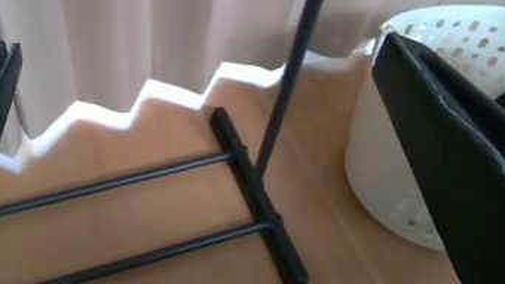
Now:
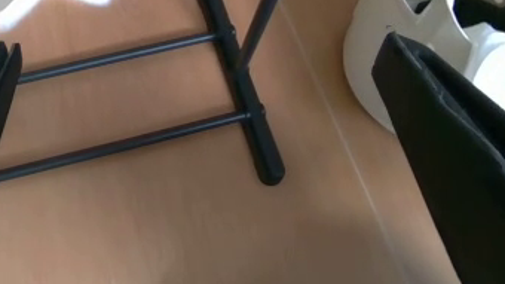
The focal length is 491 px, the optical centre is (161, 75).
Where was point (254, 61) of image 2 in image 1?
[267, 176]
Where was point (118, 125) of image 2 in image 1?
[146, 239]
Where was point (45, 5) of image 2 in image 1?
[75, 130]
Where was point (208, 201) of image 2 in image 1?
out of view
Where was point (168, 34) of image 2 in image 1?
[186, 156]
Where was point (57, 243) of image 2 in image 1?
out of view
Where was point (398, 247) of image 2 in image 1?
out of view
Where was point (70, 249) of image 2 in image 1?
out of view
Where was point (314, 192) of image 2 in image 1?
out of view
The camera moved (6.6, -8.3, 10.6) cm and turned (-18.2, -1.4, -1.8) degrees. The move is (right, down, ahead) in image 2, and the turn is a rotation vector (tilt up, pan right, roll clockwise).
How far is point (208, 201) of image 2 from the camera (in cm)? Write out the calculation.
Match in image 1: out of view, so can't triangulate
Depth ≈ 81.8 cm
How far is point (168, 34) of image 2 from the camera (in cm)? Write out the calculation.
Match in image 1: (186, 156)
Lens distortion: small
Corrected for the turn = (186, 156) rotated by (18.2, 1.4, 1.8) degrees = (198, 0)
Disparity in y = 0 - 34 = -34 px
Pixels from centre = 0 - 75 = -75 px
Depth = (focal length * move down - pixels from centre * move ahead) / disparity = (491 * (-8.3) - (-75) * 10.6) / (-34) = (-4075.3 - (-795)) / (-34) = -3280.3 / (-34) = 96.5 cm
